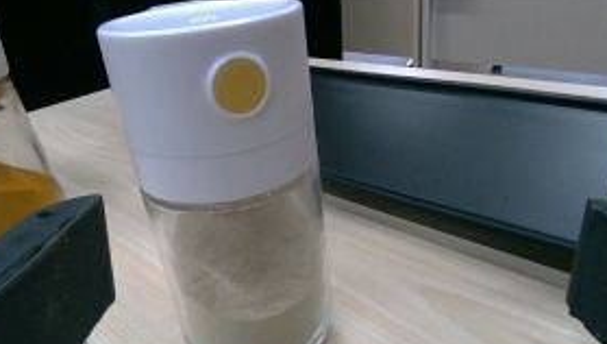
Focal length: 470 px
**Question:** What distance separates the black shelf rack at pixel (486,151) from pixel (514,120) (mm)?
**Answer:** Around 65 millimetres.

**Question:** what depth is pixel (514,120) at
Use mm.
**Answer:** Around 379 millimetres.

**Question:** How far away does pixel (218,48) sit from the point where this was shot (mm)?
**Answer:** Around 116 millimetres.

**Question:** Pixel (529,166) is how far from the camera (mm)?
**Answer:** Around 310 millimetres.

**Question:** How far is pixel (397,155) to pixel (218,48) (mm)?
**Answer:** Around 239 millimetres.

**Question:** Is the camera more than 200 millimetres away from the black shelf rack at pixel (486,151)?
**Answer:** Yes.

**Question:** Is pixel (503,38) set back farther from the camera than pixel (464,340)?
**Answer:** Yes.

